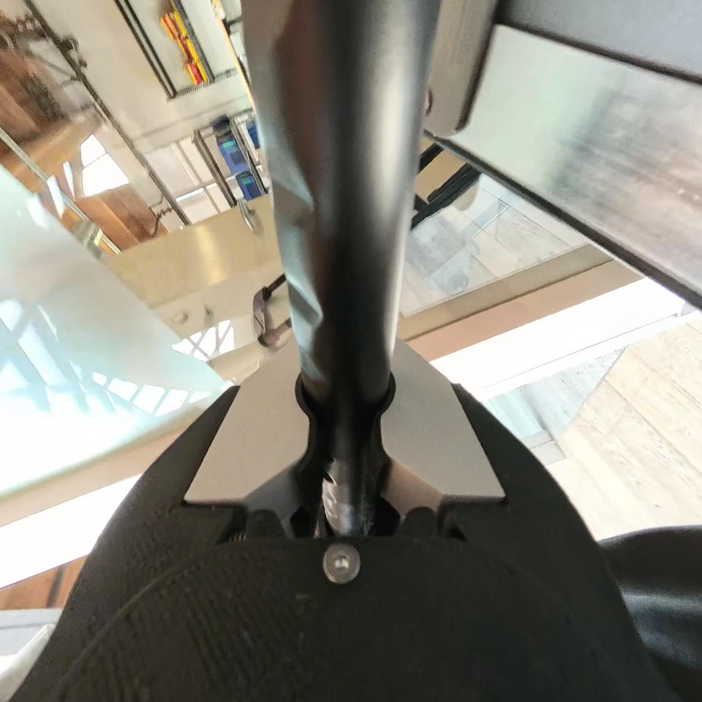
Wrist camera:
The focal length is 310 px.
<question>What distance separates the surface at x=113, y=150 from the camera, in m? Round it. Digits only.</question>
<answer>4.46</answer>
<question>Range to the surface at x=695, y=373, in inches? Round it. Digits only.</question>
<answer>28</answer>
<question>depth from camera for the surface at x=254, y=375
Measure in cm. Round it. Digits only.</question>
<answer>10</answer>
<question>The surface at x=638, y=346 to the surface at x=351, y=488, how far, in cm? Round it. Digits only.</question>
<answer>104</answer>
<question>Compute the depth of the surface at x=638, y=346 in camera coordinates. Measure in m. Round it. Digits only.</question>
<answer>0.82</answer>
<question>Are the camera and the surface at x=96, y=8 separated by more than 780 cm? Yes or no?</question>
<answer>No.</answer>
